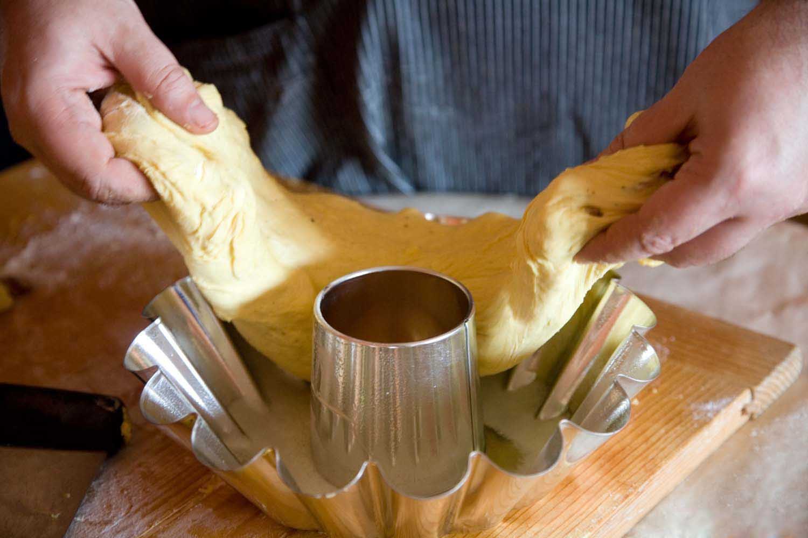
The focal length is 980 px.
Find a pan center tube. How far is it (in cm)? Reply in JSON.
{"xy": [395, 380], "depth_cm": 41.6}
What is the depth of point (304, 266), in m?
0.498
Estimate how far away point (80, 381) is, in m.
0.555
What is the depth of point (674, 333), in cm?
56.3
